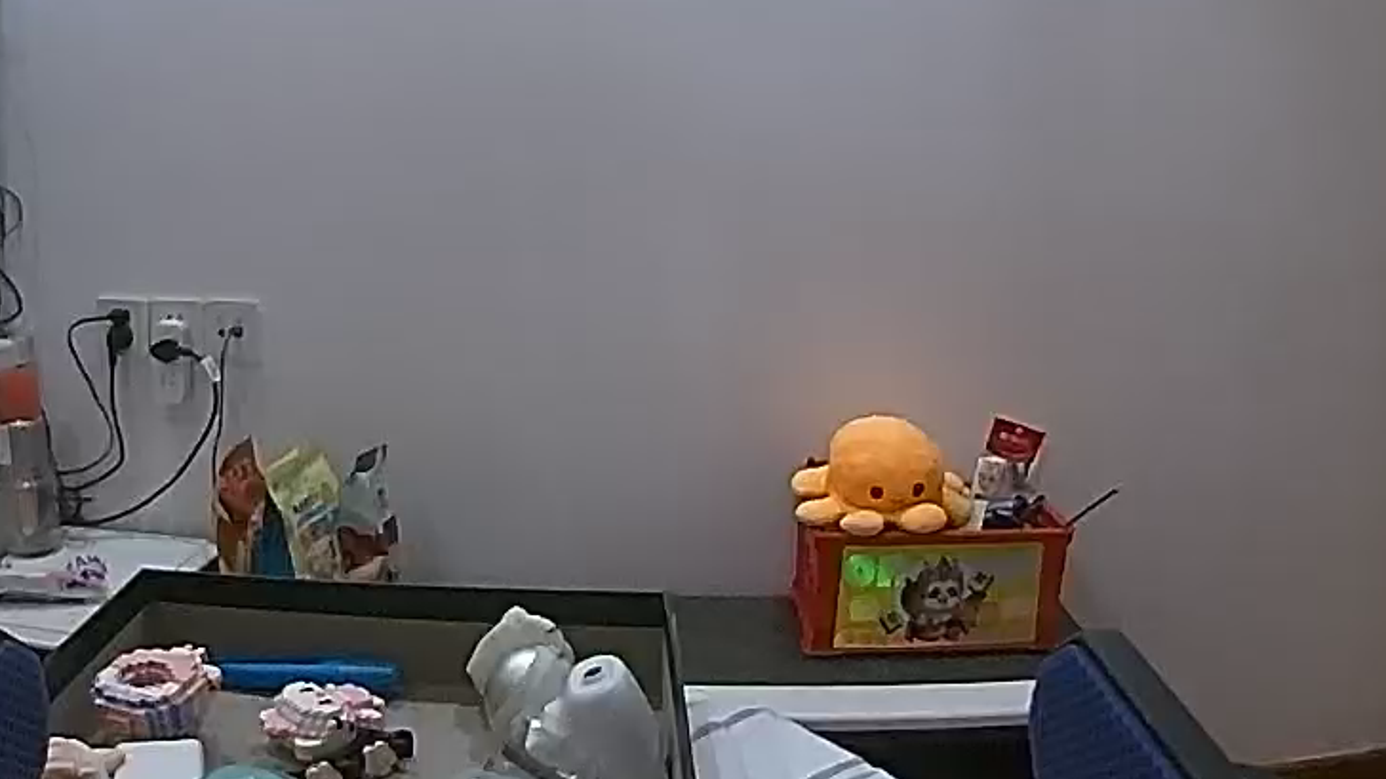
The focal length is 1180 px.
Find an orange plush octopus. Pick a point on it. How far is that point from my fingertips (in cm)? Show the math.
Where the fingertips would meet: pixel (542, 633), depth ≈ 12.9 cm
Orange plush octopus: pixel (890, 477), depth ≈ 132.0 cm
Forward = object depth - fingertip depth = 132.0 - 12.9 = 119.1 cm
Right of the fingertips ≈ 41.5 cm
Down from the fingertips ≈ 15.9 cm
Distance = sqrt(forward^2 + right^2 + down^2) = sqrt(119.1^2 + 41.5^2 + 15.9^2) = 127.1 cm
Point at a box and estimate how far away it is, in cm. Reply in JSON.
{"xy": [899, 587], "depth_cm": 132.2}
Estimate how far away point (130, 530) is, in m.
1.627
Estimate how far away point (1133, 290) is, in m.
1.459
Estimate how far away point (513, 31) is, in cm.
150.7
